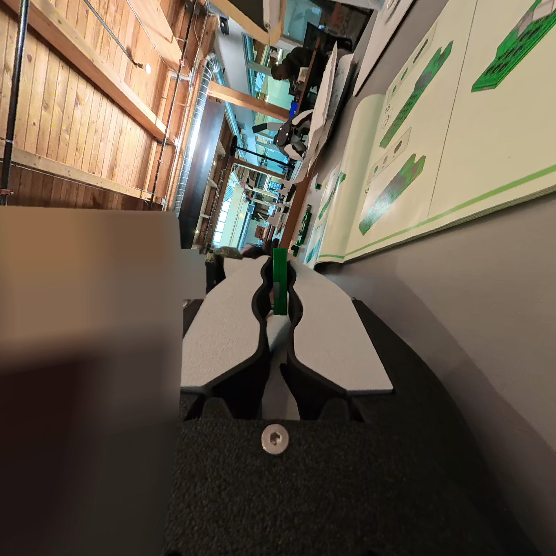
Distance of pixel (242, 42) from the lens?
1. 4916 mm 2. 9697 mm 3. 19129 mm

1. 4916 mm

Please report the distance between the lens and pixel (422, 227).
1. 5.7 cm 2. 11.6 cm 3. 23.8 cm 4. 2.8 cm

2. 11.6 cm

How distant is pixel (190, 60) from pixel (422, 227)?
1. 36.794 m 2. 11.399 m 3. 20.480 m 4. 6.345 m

4. 6.345 m

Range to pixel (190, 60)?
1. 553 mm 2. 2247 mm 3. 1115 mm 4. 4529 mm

4. 4529 mm

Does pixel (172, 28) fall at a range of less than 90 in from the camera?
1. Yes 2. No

2. No

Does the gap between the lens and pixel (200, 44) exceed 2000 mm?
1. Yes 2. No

1. Yes

